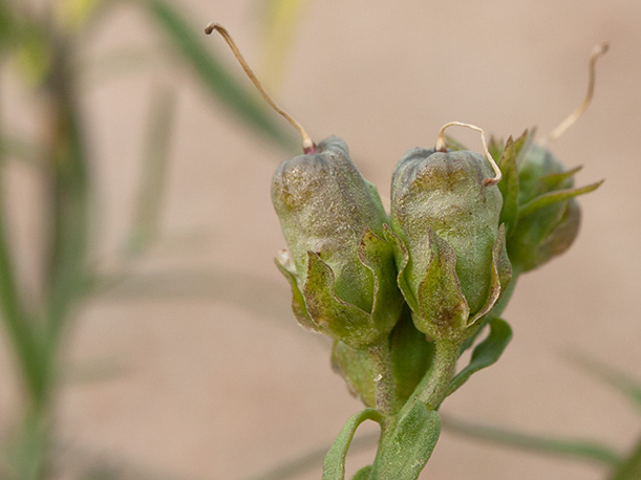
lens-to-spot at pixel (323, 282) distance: 7.8 cm.
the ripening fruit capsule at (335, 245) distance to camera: 7.9 cm.
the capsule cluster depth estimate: 7.8 cm.
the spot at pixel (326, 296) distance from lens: 7.9 cm.
